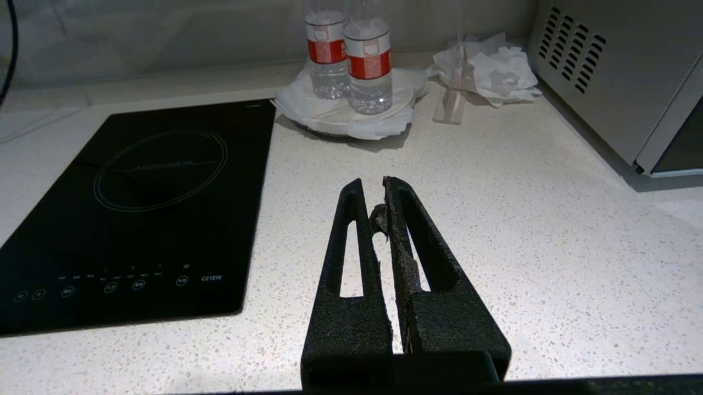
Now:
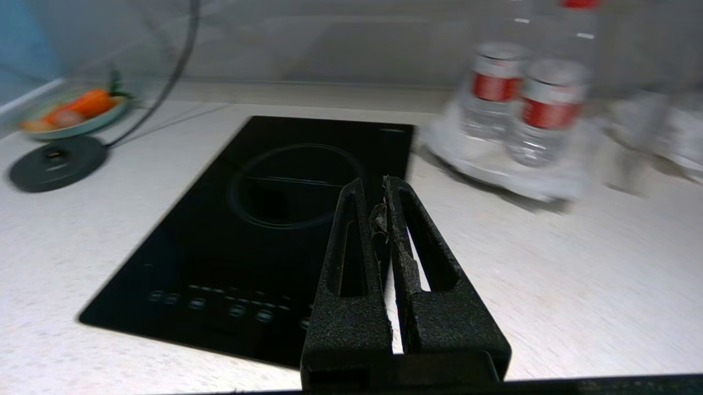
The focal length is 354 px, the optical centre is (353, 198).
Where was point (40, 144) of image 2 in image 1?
out of view
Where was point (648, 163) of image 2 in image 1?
[462, 98]
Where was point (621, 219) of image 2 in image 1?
[441, 144]
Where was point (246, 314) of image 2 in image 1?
[119, 288]
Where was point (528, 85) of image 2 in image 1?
[347, 44]
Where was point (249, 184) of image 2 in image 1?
[114, 177]
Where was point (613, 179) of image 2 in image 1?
[438, 115]
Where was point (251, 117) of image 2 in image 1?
[109, 116]
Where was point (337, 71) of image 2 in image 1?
[192, 58]
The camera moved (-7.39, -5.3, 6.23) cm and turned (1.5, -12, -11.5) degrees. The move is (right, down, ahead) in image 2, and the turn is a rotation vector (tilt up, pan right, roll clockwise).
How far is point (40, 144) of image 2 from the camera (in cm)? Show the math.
Same point in image 1: out of view, so can't triangulate
Depth by eye ≈ 62.9 cm
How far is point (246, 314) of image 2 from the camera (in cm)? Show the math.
Same point in image 1: (119, 288)
Lens distortion: small
Corrected for the turn = (119, 288) rotated by (-1.5, 12, 11.5) degrees = (200, 251)
Parallax in y = 251 - 314 = -63 px
Pixels from centre = 251 - 198 = 53 px
Depth = (focal length * move down - pixels from centre * move ahead) / parallax = (354 * (-5.3) - 53 * 6.23) / (-63) = (-1876.2 - 330.19) / (-63) = -2206.39 / (-63) = 35.0 cm
